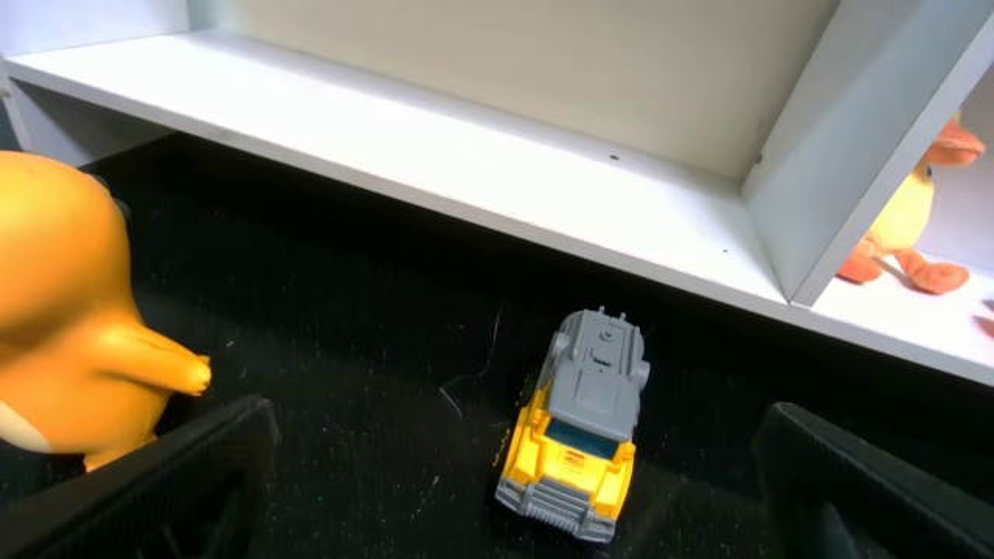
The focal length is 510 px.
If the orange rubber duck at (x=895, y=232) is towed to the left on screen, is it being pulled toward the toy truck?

Yes

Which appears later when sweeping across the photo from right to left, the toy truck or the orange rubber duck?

The toy truck

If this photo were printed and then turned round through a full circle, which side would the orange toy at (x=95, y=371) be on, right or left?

Left

